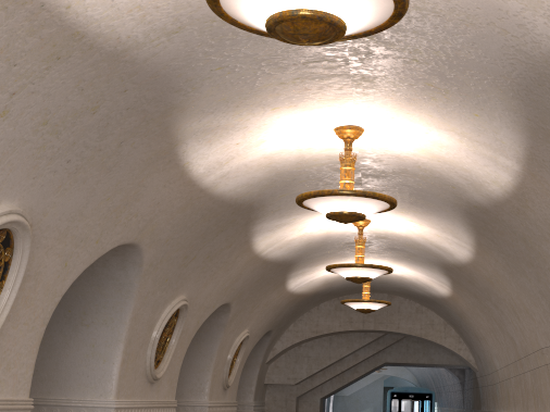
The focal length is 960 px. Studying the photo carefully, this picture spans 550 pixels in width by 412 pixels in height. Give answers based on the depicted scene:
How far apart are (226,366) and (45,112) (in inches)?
478

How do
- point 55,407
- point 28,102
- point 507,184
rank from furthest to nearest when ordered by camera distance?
1. point 55,407
2. point 507,184
3. point 28,102

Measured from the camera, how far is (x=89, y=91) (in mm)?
6906

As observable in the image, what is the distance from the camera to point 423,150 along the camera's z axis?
10.0 m

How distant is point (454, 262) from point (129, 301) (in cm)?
631

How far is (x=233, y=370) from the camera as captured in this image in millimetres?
19187

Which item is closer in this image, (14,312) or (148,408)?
(14,312)

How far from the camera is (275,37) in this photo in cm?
491

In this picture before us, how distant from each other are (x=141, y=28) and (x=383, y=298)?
17820 mm

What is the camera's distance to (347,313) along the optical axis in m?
23.6

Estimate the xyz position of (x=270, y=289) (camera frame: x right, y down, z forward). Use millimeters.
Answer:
(-89, 1557, 17885)

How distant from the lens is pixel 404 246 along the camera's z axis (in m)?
16.1

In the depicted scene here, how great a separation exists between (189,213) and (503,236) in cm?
386

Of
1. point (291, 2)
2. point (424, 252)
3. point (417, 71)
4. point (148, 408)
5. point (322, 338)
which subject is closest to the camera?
point (291, 2)

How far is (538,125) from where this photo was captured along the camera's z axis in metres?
7.68

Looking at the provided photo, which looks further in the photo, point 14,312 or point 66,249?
point 66,249

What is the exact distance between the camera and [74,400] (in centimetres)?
1130

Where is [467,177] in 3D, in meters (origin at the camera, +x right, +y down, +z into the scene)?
(2.08, -0.30, 10.33)

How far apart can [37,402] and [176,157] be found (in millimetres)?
4055

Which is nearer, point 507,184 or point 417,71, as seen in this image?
point 417,71

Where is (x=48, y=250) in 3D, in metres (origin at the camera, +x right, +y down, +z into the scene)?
(-1.90, 0.38, 8.20)

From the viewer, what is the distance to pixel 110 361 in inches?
446

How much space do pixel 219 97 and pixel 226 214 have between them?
3.69m
